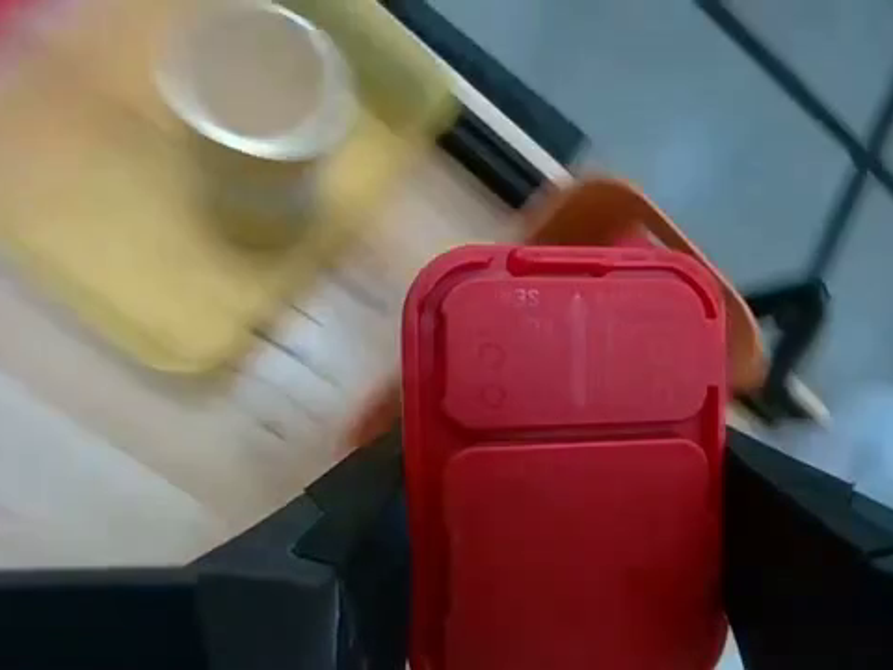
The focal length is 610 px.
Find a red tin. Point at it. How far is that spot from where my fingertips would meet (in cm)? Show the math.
Where the fingertips would meet: at (562, 441), depth ≈ 10.9 cm
Red tin: at (564, 438), depth ≈ 8.0 cm
Forward = object depth - fingertip depth = 8.0 - 10.9 = -2.9 cm
Right of the fingertips ≈ -0.2 cm
Down from the fingertips ≈ -0.5 cm
Distance = √(forward² + right² + down²) = √((-2.9)² + (-0.2)² + (-0.5)²) = 2.9 cm
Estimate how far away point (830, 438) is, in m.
0.287
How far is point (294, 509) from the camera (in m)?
0.071
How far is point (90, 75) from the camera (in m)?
0.297
